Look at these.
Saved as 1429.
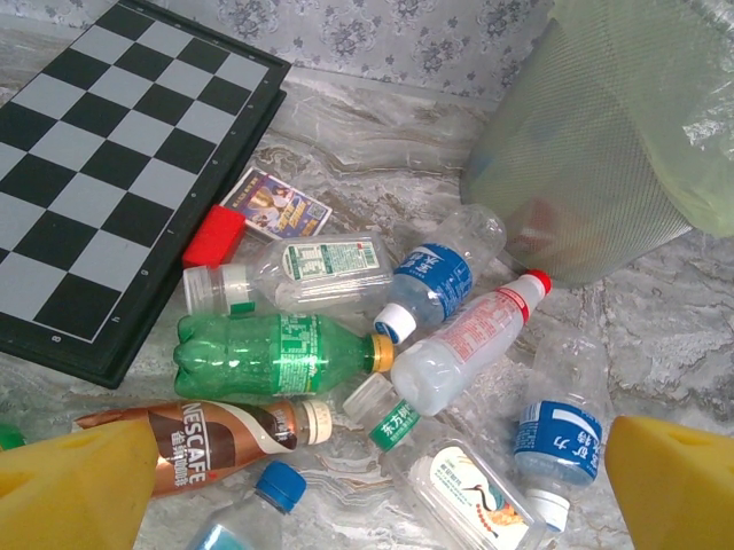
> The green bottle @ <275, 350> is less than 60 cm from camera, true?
yep
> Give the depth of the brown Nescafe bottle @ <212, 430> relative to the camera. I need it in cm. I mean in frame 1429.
28.4 cm
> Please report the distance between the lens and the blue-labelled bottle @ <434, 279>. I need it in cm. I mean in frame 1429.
37.5 cm
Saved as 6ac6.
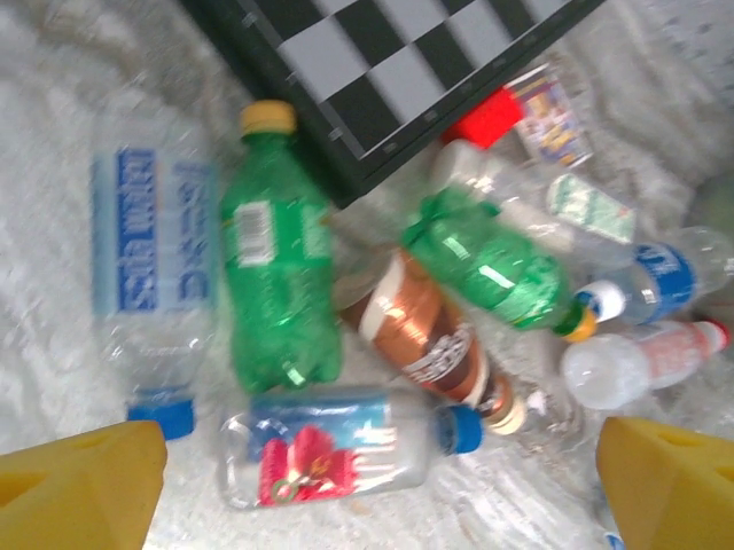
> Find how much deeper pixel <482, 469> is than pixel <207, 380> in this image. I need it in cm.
7.1 cm
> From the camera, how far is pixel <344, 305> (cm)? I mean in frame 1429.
36.8 cm
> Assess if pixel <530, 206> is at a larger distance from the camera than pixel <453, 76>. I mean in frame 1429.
nope
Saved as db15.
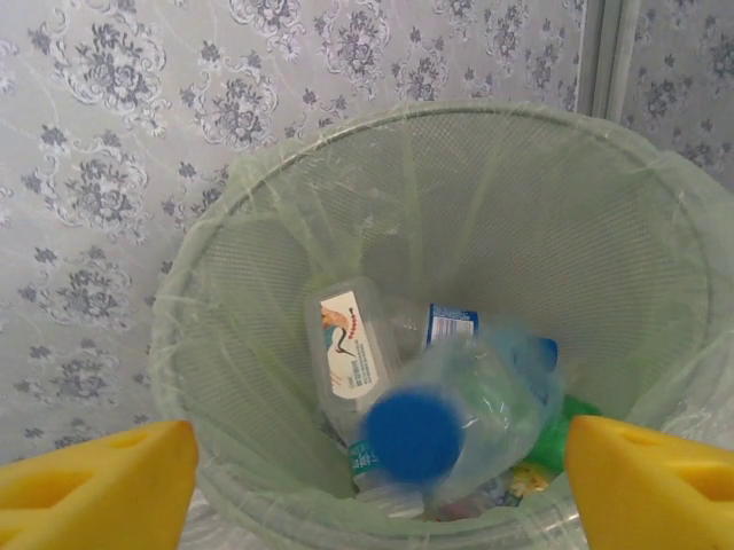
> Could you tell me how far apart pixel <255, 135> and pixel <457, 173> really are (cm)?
16.6 cm
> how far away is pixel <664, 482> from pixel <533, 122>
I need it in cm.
24.4 cm
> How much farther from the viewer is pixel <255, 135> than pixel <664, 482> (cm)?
30.1 cm
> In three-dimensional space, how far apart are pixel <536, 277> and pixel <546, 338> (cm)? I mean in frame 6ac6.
10.1 cm
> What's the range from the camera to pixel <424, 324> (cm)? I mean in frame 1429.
38.4 cm
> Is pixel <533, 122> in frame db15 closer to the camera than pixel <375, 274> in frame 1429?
yep
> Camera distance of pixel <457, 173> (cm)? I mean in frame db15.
32.4 cm
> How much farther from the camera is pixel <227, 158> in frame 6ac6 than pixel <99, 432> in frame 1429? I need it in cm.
19.9 cm
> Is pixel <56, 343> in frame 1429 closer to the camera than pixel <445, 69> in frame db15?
yep
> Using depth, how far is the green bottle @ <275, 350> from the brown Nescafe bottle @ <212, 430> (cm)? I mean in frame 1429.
6.5 cm
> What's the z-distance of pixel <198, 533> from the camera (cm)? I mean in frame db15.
43.9 cm
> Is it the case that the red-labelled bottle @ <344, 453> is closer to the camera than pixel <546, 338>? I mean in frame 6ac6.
yep
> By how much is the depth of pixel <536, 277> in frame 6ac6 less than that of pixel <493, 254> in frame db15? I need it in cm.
7.2 cm
